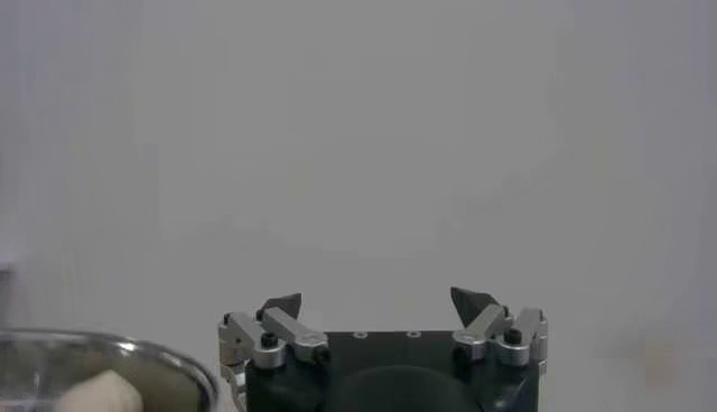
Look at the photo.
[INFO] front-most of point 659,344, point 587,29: point 659,344
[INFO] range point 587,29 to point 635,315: 389 mm
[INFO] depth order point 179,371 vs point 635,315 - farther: point 635,315
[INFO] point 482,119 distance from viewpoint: 552 mm
